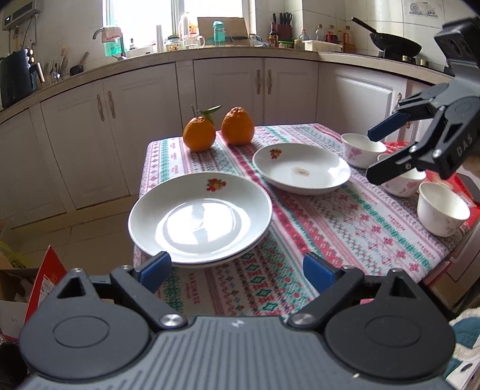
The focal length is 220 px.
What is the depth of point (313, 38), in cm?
118.6
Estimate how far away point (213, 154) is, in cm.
50.1
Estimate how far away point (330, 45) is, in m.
1.057
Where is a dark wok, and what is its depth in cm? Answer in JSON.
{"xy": [387, 42], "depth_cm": 71.8}
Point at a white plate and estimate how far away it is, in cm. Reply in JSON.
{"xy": [202, 217], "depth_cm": 31.2}
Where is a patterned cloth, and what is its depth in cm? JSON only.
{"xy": [357, 225], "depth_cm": 29.4}
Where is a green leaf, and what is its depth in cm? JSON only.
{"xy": [215, 109], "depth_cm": 48.0}
